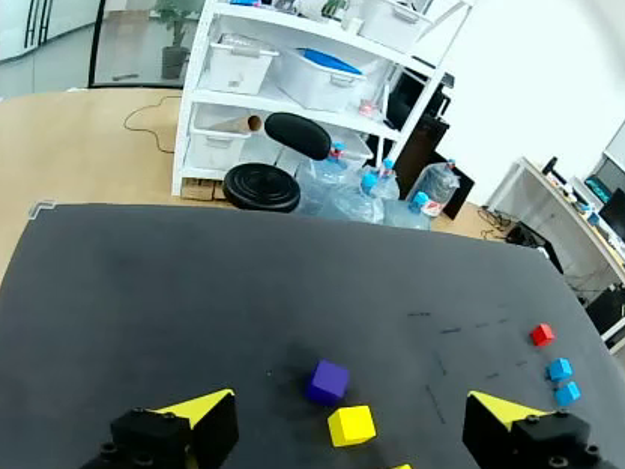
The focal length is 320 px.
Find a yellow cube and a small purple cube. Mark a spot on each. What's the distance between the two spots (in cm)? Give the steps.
Yellow cube: at (350, 424), depth ~ 25.2 cm
Small purple cube: at (329, 379), depth ~ 27.4 cm
Offset in the image plane ~ 4.0 cm
Depth offset = 27.4 - 25.2 = 2.2 cm
Straight-line distance = sqrt(offset in the image plane**2 + depth offset**2) = sqrt(4.0**2 + 2.2**2) = 4.6 cm
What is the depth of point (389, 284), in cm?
44.1
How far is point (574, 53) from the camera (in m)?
1.55
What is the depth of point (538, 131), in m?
2.13
